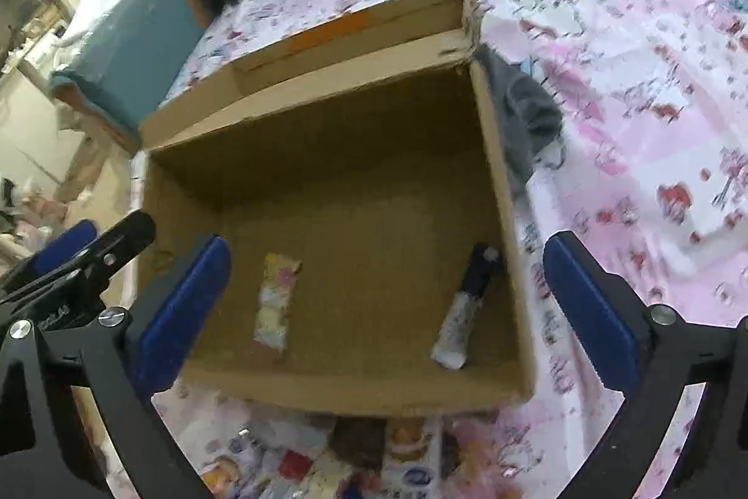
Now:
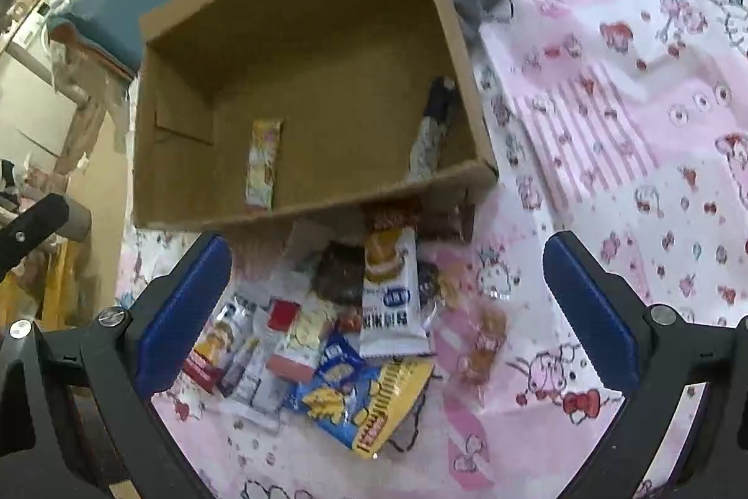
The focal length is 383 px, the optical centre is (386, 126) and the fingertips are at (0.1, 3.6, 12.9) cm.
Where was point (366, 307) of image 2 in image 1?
[385, 480]
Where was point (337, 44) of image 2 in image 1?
[365, 183]
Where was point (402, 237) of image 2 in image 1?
[428, 421]
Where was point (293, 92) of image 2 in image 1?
[312, 228]
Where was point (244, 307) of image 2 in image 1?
[253, 447]
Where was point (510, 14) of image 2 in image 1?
[560, 161]
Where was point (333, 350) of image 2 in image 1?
out of view
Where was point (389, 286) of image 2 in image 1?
[411, 466]
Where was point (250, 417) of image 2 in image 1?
out of view
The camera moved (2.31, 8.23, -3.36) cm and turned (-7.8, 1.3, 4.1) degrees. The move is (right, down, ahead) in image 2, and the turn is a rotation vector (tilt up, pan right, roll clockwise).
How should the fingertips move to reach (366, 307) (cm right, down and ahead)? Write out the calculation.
In image 1: (385, 480)
Lens distortion: too large to triangulate
Depth by eye ≈ 22.3 cm
Right of the camera ≈ -1.3 cm
Down from the camera ≈ 11.4 cm
From the fingertips = (right, down, depth) - fingertips = (-1.3, 11.4, 22.3) - (0.1, 3.6, 12.9) = (-1.4, 7.8, 9.4) cm
Would closing now pinch that exact spot? no
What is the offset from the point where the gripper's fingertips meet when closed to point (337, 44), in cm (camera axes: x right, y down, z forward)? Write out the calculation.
In image 1: (365, 183)
Lens distortion: small
Corrected for the turn = (365, 183) rotated by (7.8, -1.3, -4.1) degrees = (359, 132)
Shift in y = 132 - 44 = 88 px
Pixels from centre = 132 - 126 = 6 px
Depth = (focal length × move down - pixels from centre × move ahead) / shift = (383 × 8.23 - 6 × (-3.36)) / 88 = (3152.09 - (-20.16)) / 88 = 3172.25 / 88 = 36.0 cm
Right of the camera ≈ -4.7 cm
Down from the camera ≈ -7.9 cm
From the fingertips = (right, down, depth) - fingertips = (-4.7, -7.9, 36.0) - (0.1, 3.6, 12.9) = (-4.8, -11.5, 23.1) cm
Would closing now pinch that exact spot? no
